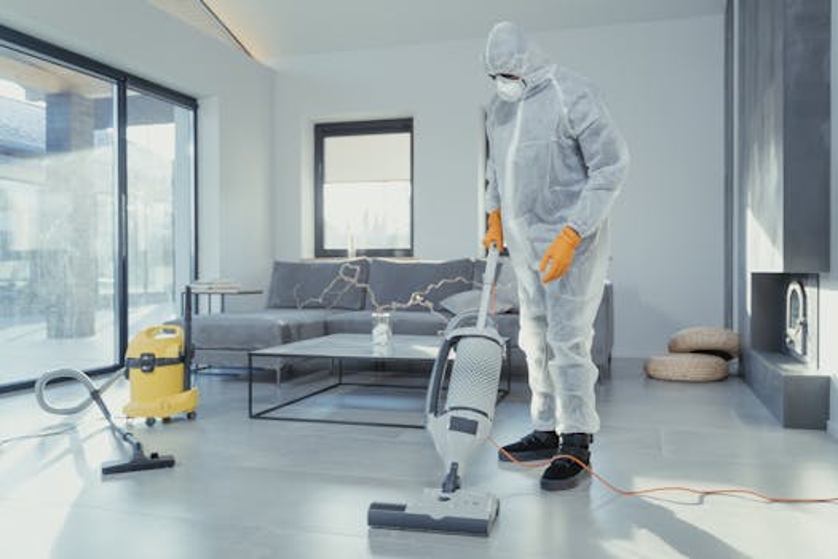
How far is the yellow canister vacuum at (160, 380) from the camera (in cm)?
279.7
